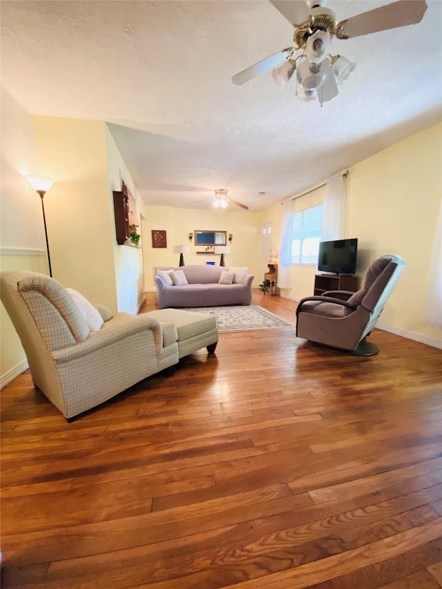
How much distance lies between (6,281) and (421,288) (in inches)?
161

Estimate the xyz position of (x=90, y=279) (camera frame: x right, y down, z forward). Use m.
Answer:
(-1.57, -0.18, 2.71)

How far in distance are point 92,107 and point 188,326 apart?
2.38m

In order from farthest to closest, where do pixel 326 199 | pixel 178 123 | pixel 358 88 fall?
1. pixel 326 199
2. pixel 178 123
3. pixel 358 88

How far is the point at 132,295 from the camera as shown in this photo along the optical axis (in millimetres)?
3975

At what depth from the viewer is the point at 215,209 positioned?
696cm

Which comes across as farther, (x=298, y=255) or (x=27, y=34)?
(x=298, y=255)

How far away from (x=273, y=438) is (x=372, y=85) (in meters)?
2.95

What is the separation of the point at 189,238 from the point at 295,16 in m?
5.97

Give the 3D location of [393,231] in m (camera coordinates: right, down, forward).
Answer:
(2.40, -0.88, 3.12)

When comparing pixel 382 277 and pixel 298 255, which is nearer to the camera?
pixel 382 277

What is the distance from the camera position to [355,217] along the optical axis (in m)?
3.72

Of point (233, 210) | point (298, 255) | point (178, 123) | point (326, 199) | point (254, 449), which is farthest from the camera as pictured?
point (233, 210)

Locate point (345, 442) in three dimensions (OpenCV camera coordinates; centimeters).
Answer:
(73, 87, 131)

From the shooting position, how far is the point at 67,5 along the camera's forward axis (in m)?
1.32

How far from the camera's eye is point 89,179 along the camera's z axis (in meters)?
2.54

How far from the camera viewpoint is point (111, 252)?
8.87 feet

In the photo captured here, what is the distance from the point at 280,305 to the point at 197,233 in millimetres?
3633

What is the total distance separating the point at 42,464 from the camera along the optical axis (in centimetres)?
116

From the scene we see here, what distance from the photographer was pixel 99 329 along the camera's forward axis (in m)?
1.74

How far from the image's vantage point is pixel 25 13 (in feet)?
4.48

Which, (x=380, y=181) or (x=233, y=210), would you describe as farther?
(x=233, y=210)

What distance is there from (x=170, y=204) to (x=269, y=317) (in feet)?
14.6
